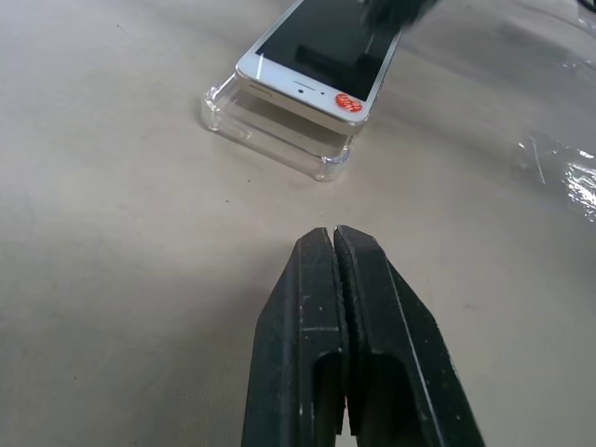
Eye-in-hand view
Input: I need the actual distance from the spot at (463,112) to the spot at (163,264), not the on-screen one. (in centimetres) Reply in plain English.
Output: 16.9 centimeters
Input: What's the camera-distance offset of the spot at (503,79) beyond the spot at (163,264) (centimetres)? Reply in plain English.
Output: It's 12.6 centimeters farther away.
Input: Tell me the distance from the camera to the spot at (199,180). (in centimetres) Reply in plain English.
Output: Roughly 12.3 centimeters.
Input: Is the camera closer to the spot at (471,264) than to the spot at (463,112)? Write 1 for yes and 0 for no.
Output: 1
Input: Seen from the camera, which is farther off, the spot at (139,141) or the spot at (59,414)? Reply in plain English.
Output: the spot at (139,141)
